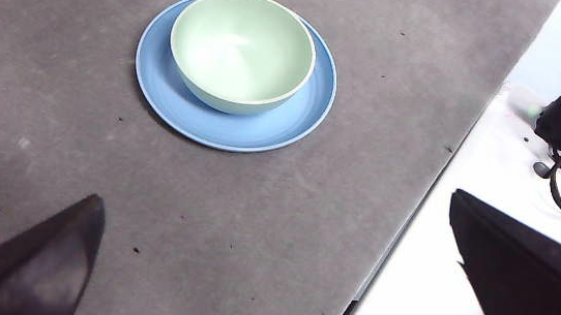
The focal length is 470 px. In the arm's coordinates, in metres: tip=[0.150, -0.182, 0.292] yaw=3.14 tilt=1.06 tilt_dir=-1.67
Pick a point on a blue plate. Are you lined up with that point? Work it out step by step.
Blue plate: at (284, 125)
Spot straight below the gripper: below the image
Gap right in the image ≈ 0.048 m
Gap up in the image ≈ 0.211 m
Image right, in the arm's axes = (cos(yaw), sin(yaw)) = (cos(3.14), sin(3.14)) = (-1.000, 0.002)
Image up, in the arm's axes = (-sin(yaw), cos(yaw)) = (-0.002, -1.000)
Move = gap right * image right + gap up * image up = 0.048 * (-1.000, 0.002) + 0.211 * (-0.002, -1.000) = (-0.048, -0.211) m
Target = tip + move = (0.150, -0.182) + (-0.048, -0.211) = (0.102, -0.393) m
Length of the move = sqrt((-0.048)^2 + (-0.211)^2) = 0.216 m
Lined up (within 0.02 m)? 0.216 >= 0.02, so no
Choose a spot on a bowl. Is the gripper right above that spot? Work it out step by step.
Bowl: at (242, 48)
Spot straight below the gripper: below the image
Gap right in the image ≈ 0.003 m
Gap up in the image ≈ 0.304 m
Image right, in the arm's axes = (cos(yaw), sin(yaw)) = (cos(3.14), sin(3.14)) = (-1.000, 0.002)
Image up, in the arm's axes = (-sin(yaw), cos(yaw)) = (-0.002, -1.000)
Move = gap right * image right + gap up * image up = 0.003 * (-1.000, 0.002) + 0.304 * (-0.002, -1.000) = (-0.004, -0.304) m
Target = tip + move = (0.150, -0.182) + (-0.004, -0.304) = (0.146, -0.486) m
Length of the move = sqrt((-0.004)^2 + (-0.304)^2) = 0.304 m
Lined up (within 0.02 m)? 0.304 >= 0.02, so no
